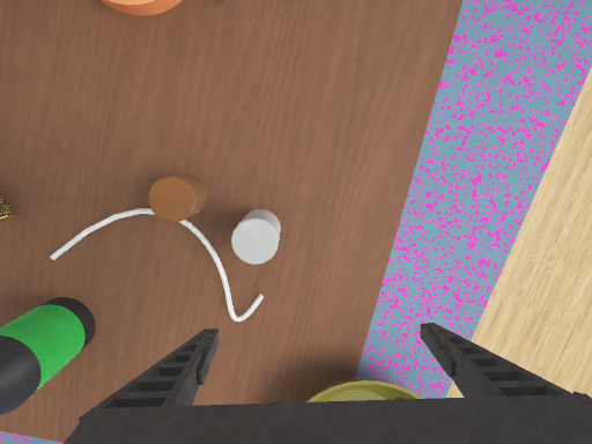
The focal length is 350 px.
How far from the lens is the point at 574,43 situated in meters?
0.253

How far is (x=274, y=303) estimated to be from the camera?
0.924 feet

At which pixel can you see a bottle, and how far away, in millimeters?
(41,347), 225 millimeters

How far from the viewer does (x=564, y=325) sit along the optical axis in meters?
1.278

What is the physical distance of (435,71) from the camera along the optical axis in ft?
0.831

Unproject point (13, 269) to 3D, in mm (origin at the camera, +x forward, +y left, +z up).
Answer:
(274, 222, -38)

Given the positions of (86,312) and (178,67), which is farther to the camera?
(86,312)

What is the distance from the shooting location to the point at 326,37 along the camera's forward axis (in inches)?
9.78

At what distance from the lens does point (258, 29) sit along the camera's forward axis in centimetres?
24.7

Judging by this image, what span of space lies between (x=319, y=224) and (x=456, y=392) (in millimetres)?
1361

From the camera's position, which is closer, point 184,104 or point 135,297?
point 184,104

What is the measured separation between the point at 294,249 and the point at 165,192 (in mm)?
104

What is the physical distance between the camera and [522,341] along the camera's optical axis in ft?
4.220

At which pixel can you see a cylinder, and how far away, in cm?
[257, 237], 22.5 cm

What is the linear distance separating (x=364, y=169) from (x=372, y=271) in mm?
81

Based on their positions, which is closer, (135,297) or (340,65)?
(340,65)

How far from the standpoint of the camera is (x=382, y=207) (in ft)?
0.885

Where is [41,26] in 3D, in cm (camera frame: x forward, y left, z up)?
(24.4, 17.9, 13.7)

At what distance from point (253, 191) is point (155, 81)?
0.105 m
